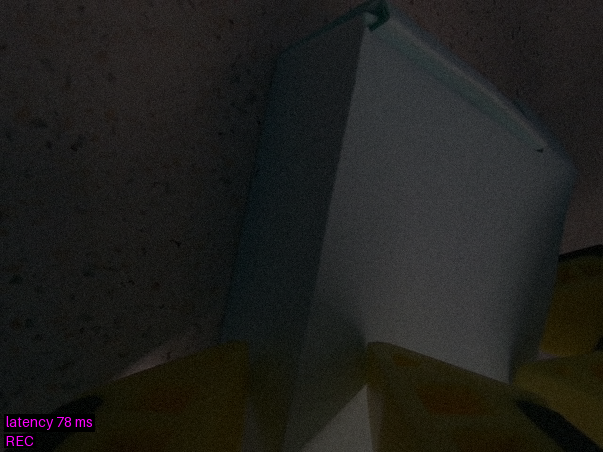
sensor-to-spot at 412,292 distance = 10 cm
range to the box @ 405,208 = 10 cm
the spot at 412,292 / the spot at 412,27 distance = 7 cm
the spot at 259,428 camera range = 9 cm
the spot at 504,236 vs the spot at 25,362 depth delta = 5 cm
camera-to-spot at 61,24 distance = 8 cm
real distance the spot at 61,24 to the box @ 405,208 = 9 cm
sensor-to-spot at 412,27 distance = 9 cm
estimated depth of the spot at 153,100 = 9 cm
